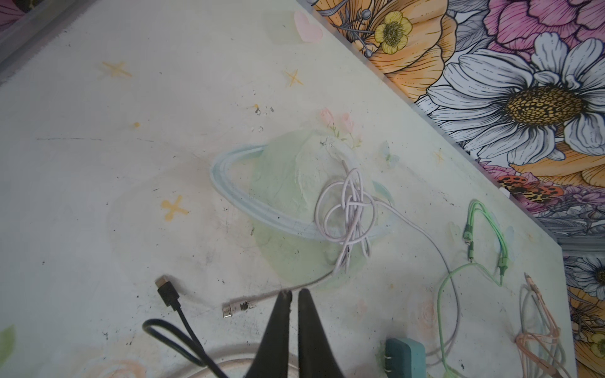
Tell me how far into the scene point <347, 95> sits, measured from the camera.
Approximately 34.0 cm.
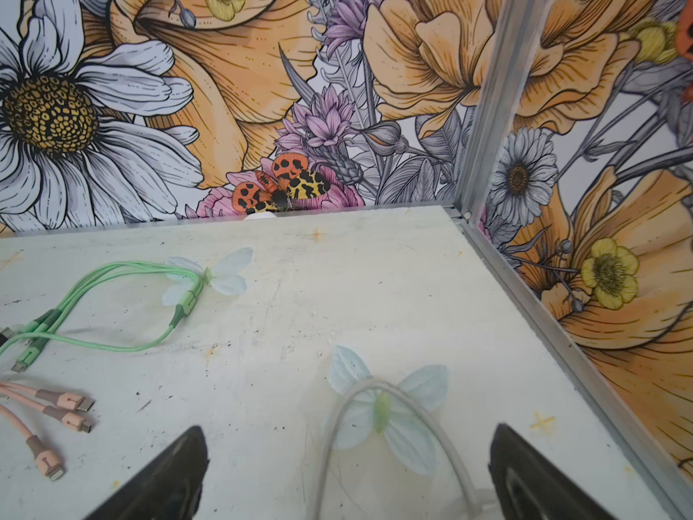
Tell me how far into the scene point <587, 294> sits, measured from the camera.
Approximately 31.2 cm.
